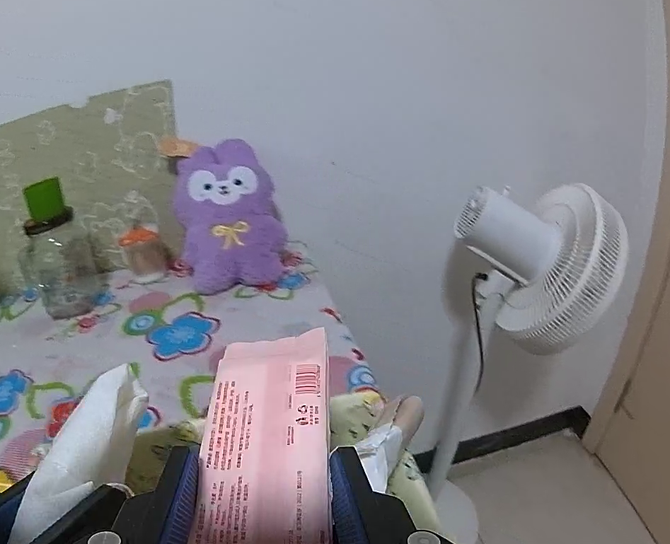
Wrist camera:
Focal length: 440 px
Q1. Range to the surface at 622,506? A rough figure will do.
A1. 92 cm or so.

Q2. Range to the surface at 124,171? A rough figure will do.
A2. 58 cm or so.

Q3. Range to the surface at 370,417? A rough figure will do.
A3. 22 cm or so.

Q4. Range to the surface at 499,217? A rough figure will do.
A4. 59 cm or so.

Q5. Range to the surface at 153,81? A rough figure will do.
A5. 55 cm or so.

